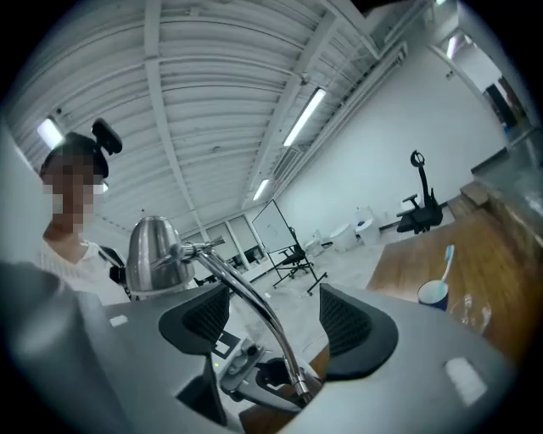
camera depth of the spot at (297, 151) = 9 ft
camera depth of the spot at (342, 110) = 6 ft
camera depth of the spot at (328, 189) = 10 ft
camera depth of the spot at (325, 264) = 9 ft
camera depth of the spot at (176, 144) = 5 ft
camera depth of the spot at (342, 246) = 9 ft
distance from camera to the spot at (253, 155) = 9 ft
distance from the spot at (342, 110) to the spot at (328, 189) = 6 ft
